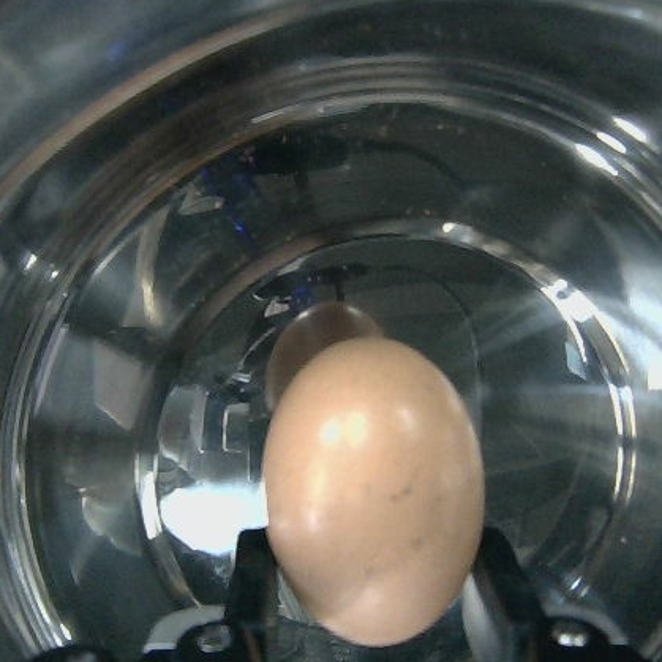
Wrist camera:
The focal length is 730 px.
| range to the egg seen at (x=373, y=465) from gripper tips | 4.3 cm |
